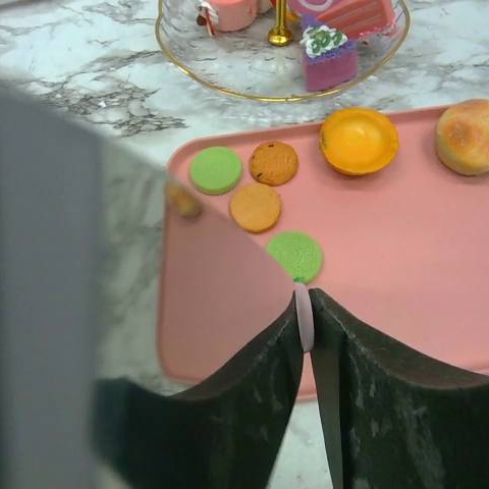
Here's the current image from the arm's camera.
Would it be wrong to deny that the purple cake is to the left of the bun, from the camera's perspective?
Yes
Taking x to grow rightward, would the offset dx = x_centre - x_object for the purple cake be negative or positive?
Negative
